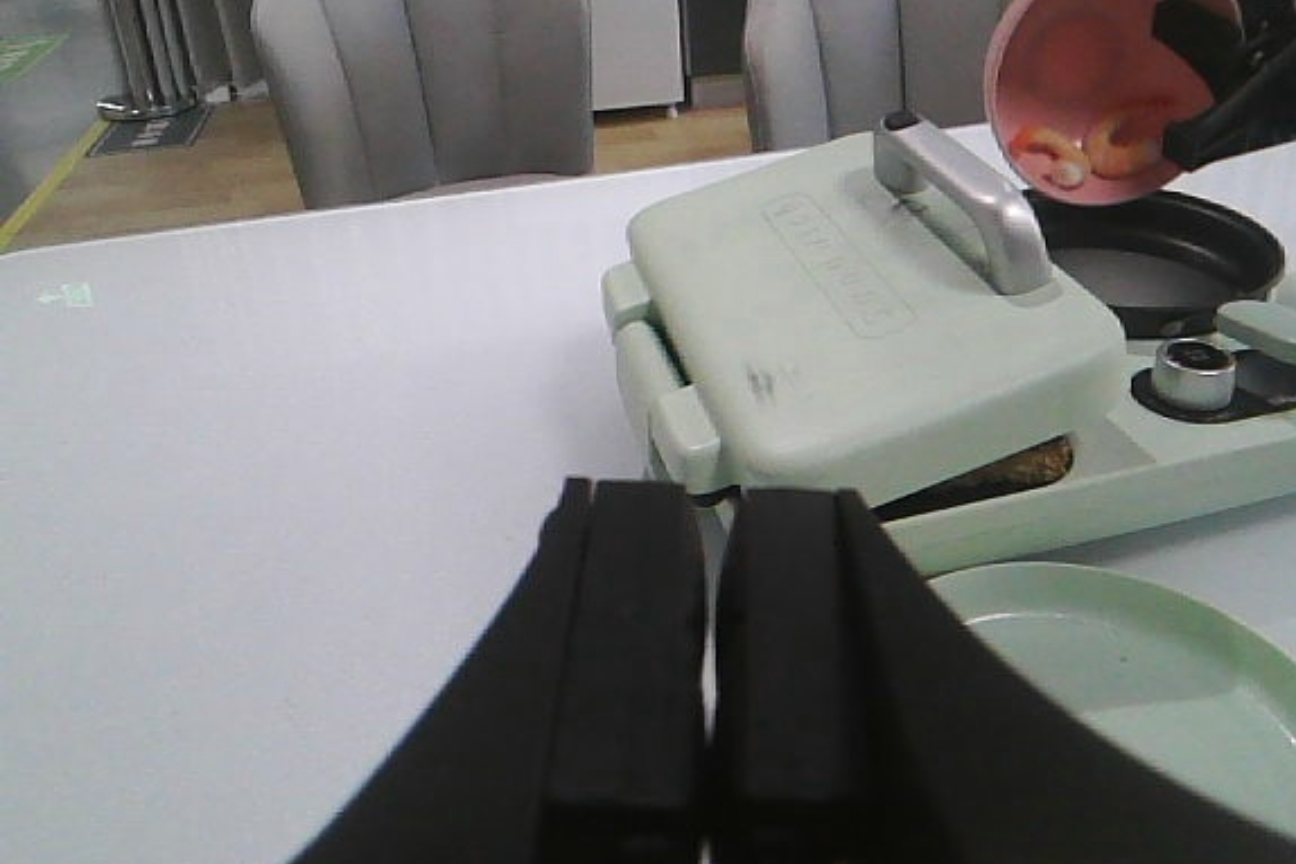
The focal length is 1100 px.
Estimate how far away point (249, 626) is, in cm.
48.3
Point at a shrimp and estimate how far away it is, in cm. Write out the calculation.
Location: (1066, 168)
Edges: (1018, 132), (1086, 177)
Size in pixels = sqrt((1086 - 1018)^2 + (177 - 132)^2) = 82 px
True size: about 4.3 cm
Depth = focal length * true size / size in pixels = 1100 * 4.3 / 82 = 57.7 cm
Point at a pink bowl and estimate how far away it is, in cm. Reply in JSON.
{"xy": [1075, 62], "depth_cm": 59.8}
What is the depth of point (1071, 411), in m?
0.430
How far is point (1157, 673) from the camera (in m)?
0.430
